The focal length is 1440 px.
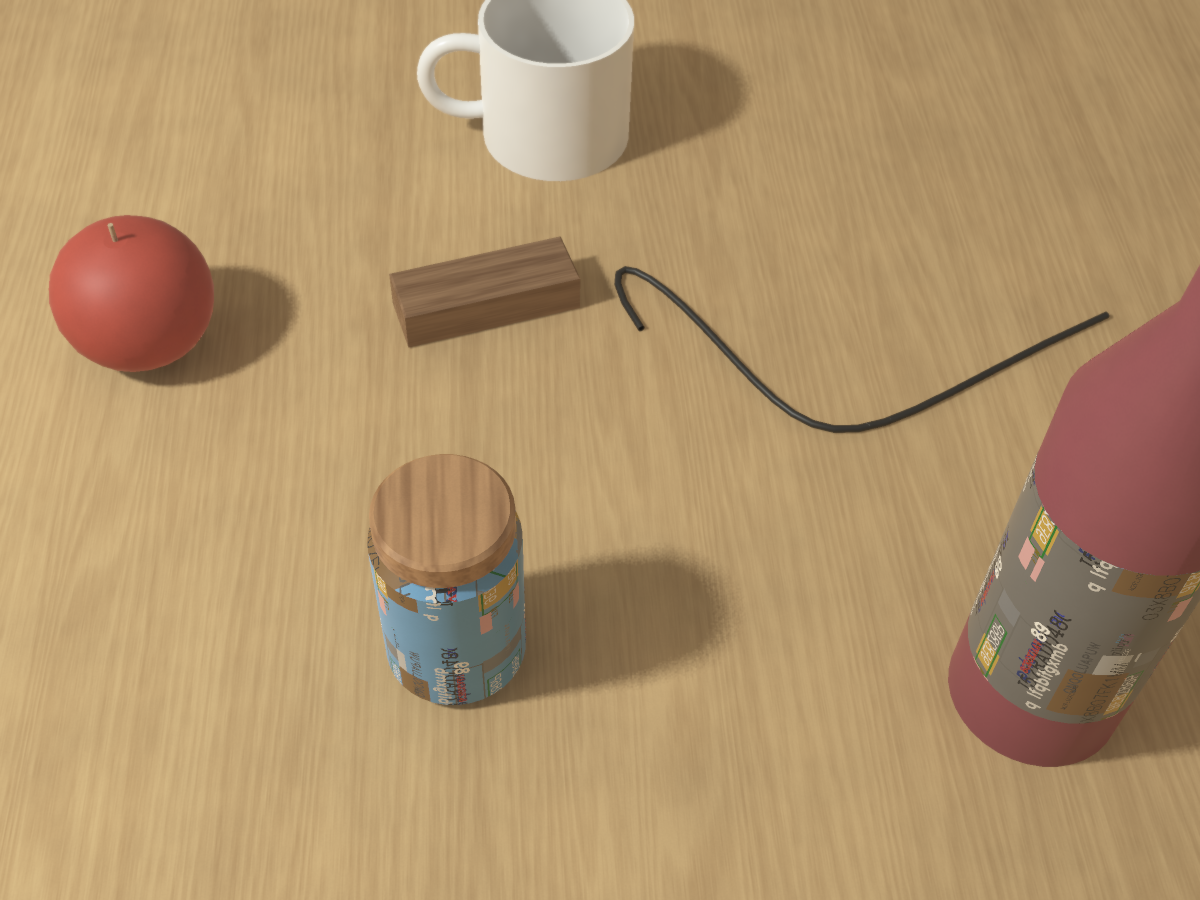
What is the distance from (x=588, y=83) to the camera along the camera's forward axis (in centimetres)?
80.0

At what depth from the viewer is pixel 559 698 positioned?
639 mm

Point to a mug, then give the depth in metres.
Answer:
[546,99], 0.804 metres

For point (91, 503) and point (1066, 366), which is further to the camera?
point (1066, 366)

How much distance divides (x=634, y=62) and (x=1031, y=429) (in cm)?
35.9

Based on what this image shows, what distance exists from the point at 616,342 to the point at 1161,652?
1.073ft

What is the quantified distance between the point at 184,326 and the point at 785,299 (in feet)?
1.05

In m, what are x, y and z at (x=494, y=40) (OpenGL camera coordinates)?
(-0.062, 0.241, -0.847)

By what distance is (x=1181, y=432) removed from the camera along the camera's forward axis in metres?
0.47

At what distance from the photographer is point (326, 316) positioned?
0.78m

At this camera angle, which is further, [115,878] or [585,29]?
[585,29]

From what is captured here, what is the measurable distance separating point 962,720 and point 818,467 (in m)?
0.15

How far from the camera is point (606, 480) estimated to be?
714 mm

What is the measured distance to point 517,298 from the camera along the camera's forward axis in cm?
76.4

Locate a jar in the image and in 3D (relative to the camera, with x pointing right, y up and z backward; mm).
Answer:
(448, 577), at (-58, -49, -555)

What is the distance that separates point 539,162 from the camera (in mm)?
841

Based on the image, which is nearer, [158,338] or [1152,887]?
[1152,887]

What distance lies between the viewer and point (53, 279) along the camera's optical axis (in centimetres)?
71.0

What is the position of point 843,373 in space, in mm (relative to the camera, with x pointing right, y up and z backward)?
(129, 40, -762)
